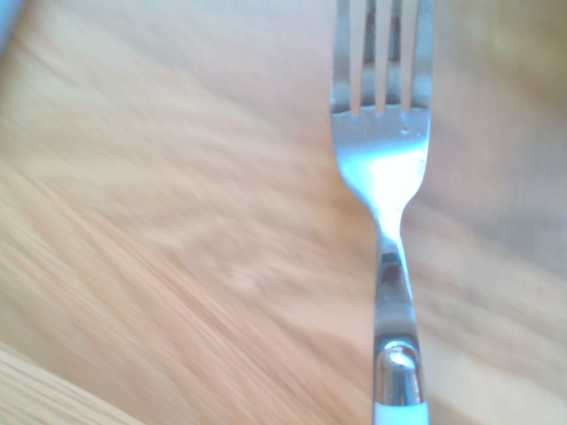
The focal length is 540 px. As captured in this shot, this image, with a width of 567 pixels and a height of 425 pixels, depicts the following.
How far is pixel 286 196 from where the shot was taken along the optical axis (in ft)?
0.548

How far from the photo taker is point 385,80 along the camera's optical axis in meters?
0.153

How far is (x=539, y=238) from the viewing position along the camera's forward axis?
6.44 inches

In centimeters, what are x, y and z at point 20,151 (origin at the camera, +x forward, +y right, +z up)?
(17.1, -8.3, 1.8)

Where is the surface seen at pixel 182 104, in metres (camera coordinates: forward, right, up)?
(0.168, -0.032, 0.032)

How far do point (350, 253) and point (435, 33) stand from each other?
0.072 metres

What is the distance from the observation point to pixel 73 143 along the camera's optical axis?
0.558 feet

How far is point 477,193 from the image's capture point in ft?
0.538

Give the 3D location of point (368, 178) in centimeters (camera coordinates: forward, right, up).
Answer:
(14.9, 2.3, 0.8)

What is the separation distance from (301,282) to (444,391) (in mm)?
54

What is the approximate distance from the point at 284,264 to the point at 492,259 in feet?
0.207

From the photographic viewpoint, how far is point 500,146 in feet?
0.534

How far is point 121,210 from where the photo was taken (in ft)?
0.557

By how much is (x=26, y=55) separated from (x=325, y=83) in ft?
0.312

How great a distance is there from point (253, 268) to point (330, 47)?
7.2 centimetres

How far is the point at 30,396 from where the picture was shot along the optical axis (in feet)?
0.563

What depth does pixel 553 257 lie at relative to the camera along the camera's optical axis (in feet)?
0.537

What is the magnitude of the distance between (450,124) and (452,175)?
0.016 m
